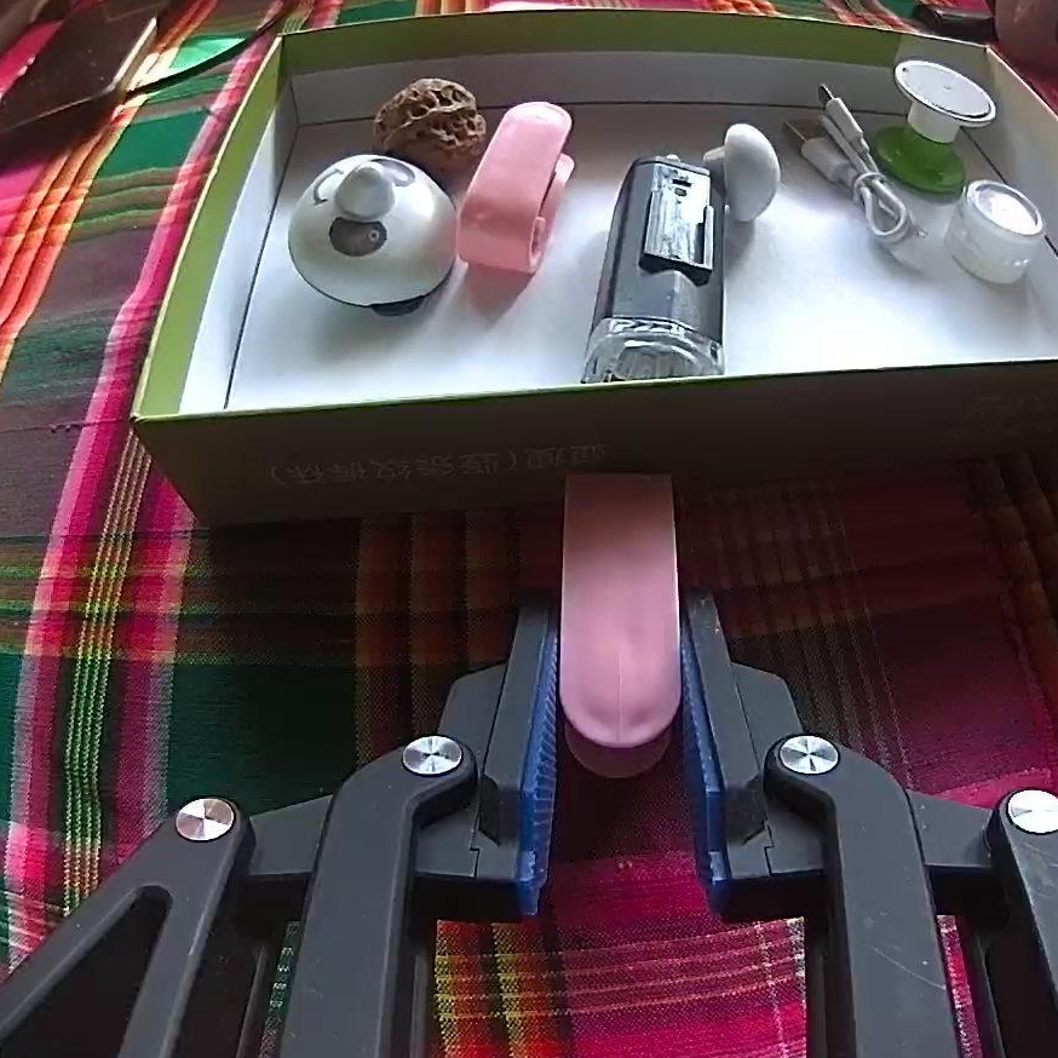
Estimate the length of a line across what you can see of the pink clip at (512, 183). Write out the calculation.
True span ≈ 2.0 cm
Edge pixels: (475, 171), (557, 199)
Apparent span = sqrt((557 - 475)^2 + (199 - 171)^2) = 87 px
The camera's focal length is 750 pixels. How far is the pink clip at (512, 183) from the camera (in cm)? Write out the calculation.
Distance = focal length * true span / apparent span = 750 * 2.0 / 87 = 17.2 cm
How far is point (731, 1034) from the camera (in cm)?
8.8
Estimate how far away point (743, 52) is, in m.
0.218
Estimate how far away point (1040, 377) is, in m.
0.132
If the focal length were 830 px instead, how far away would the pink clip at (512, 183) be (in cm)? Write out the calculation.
Distance = focal length * true span / apparent span = 830 * 2.0 / 87 = 19.1 cm
